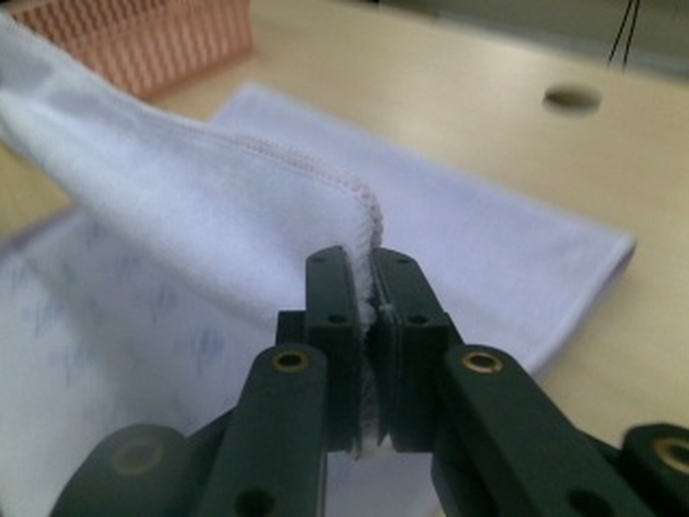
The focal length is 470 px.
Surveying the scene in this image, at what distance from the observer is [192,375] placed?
270 mm

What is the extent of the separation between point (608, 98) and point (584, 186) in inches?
5.61

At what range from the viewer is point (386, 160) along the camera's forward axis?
0.403 m

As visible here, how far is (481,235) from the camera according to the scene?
1.099 ft

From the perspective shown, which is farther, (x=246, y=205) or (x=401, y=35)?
(x=401, y=35)

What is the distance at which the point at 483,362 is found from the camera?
0.072 meters

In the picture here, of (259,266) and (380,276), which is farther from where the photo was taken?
(259,266)

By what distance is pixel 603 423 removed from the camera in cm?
24.1

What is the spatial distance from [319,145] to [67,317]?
0.818 ft

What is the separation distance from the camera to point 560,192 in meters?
0.360

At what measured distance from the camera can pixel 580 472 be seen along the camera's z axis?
0.165ft

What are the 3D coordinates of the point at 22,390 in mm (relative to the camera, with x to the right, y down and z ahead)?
(-193, 80, 268)

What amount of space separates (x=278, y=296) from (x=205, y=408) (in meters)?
0.162

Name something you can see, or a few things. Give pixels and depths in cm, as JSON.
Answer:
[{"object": "hem", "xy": [371, 214], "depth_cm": 11.9}]

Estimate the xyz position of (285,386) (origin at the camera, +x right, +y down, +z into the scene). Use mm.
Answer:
(-8, 18, 64)

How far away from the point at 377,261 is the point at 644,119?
0.423 meters

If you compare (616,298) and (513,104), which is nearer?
(616,298)

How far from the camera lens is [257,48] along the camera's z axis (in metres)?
0.591
